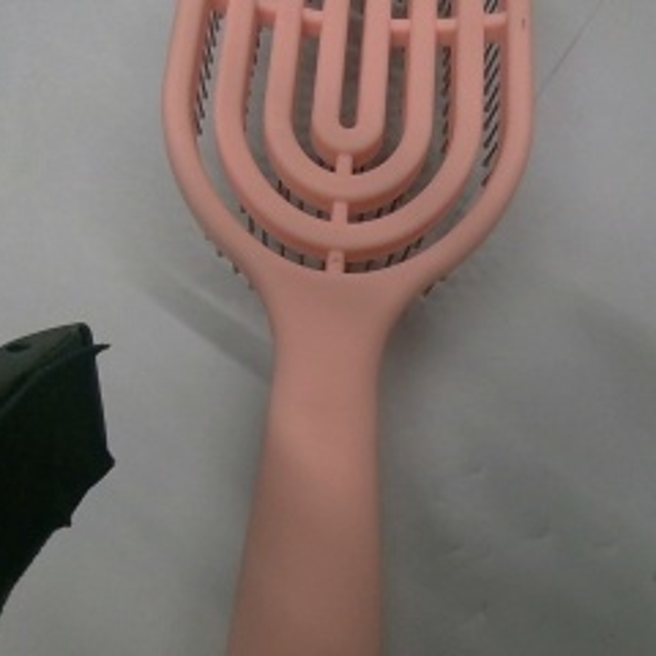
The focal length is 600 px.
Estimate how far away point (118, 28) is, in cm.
16.8
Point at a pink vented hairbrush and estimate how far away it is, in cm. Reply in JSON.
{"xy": [351, 102], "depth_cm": 12.4}
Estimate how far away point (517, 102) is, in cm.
11.5
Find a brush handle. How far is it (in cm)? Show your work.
Position in the image: (310, 572)
Edge pixels: (258, 483), (375, 485)
Span in the image = √((375 - 258)² + (485 - 483)²) = 117 px
Physical span ≈ 2.0 cm
Distance = focal length × physical span / span in the image = 600 × 2.0 / 117 = 10.3 cm
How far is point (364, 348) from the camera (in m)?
0.11
